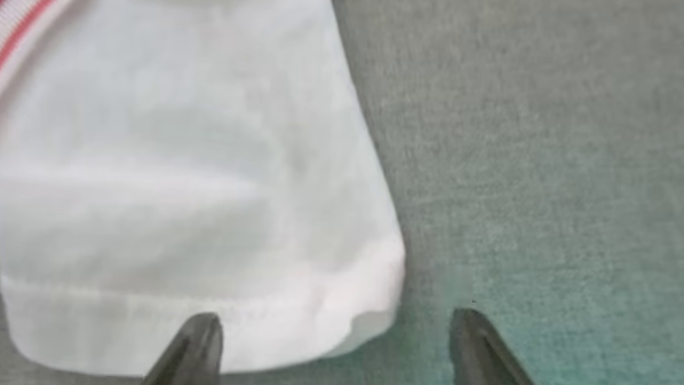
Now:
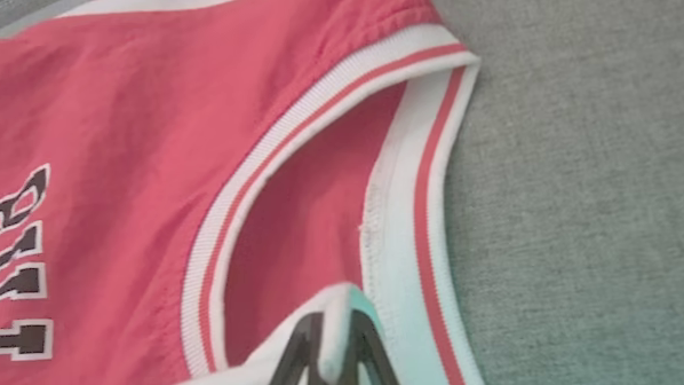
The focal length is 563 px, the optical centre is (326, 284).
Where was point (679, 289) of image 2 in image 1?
[472, 75]
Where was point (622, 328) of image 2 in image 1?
[420, 104]
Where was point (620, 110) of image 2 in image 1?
out of view
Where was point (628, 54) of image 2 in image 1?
out of view
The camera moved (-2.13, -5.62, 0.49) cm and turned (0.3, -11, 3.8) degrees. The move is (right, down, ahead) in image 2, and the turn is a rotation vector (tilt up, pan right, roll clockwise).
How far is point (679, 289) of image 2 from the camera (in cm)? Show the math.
Match in image 1: (472, 75)
Lens distortion: small
With the camera's turn undone = (472, 75) rotated by (-0.3, 11, -3.8) degrees = (579, 50)
Shift in y = 50 - 289 = -239 px
Pixels from centre = 50 - 284 = -234 px
Depth = (focal length * move down - pixels from centre * move ahead) / shift = (563 * (-5.62) - (-234) * 0.49) / (-239) = (-3164.06 - (-114.66)) / (-239) = -3049.4 / (-239) = 12.8 cm
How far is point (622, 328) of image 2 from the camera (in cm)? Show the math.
Match in image 1: (420, 104)
Lens distortion: small
With the camera's turn undone = (420, 104) rotated by (-0.3, 11, -3.8) degrees = (523, 88)
Shift in y = 88 - 328 = -240 px
Pixels from centre = 88 - 284 = -196 px
Depth = (focal length * move down - pixels from centre * move ahead) / shift = (563 * (-5.62) - (-196) * 0.49) / (-240) = (-3164.06 - (-96.04)) / (-240) = -3068.02 / (-240) = 12.8 cm
